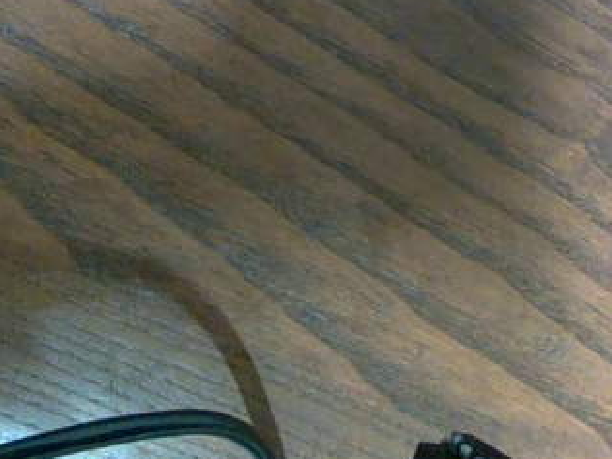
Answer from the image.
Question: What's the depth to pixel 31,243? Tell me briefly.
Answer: 4.7in or so.

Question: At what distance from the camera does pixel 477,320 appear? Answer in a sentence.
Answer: That's 5.9in.

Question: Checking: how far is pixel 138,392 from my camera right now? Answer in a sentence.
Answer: The camera is 5.0in from pixel 138,392.

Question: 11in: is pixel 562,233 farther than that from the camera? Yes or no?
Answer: no

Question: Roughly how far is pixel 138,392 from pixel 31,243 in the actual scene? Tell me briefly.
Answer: roughly 1.5in

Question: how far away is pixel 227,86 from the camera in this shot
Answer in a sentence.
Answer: I'd estimate 5.0in.

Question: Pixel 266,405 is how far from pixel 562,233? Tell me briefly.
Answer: Best guess: 3.0in.

